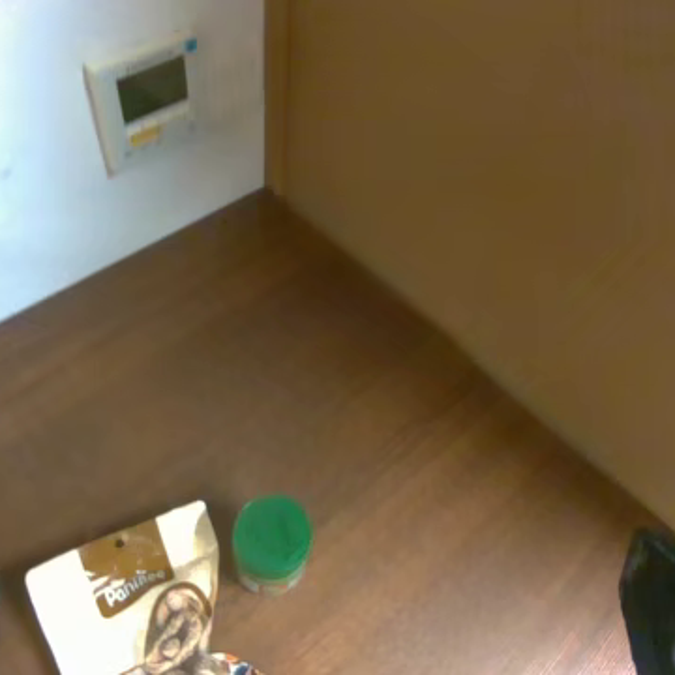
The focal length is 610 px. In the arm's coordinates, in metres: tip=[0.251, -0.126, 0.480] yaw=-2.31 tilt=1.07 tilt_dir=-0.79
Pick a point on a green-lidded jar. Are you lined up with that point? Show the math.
Green-lidded jar: pixel (272, 531)
Going straight down, the gripper lands: below the picture
Error right in the picture ~ 0.000 m
Error up in the picture ~ 0.143 m
Picture right, in the arm's axes = (cos(yaw), sin(yaw)) = (cos(-2.31), sin(-2.31)) = (-0.674, -0.739)
Picture up, in the arm's axes = (-sin(yaw), cos(yaw)) = (0.739, -0.674)
Move = error right * picture right + error up * picture up = 0.000 * (-0.674, -0.739) + 0.143 * (0.739, -0.674) = (0.106, -0.096) m
New position = tip + move = (0.251, -0.126) + (0.106, -0.096) = (0.357, -0.222) m
Distance to move = sqrt(0.106**2 + (-0.096)**2) = 0.143 m
Lined up (within 0.02 m)? 0.143 >= 0.02, so no
